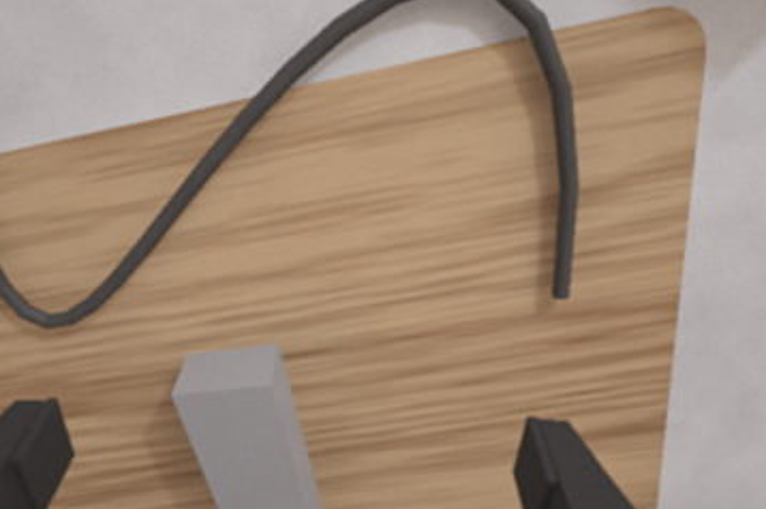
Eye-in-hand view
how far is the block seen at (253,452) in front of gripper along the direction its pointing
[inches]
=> 2.3 inches.
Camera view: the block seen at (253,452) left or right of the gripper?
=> That's left.
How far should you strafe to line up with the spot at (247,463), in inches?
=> Just about 1.0 inches left.
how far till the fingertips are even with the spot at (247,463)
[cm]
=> Approximately 5.8 centimetres.
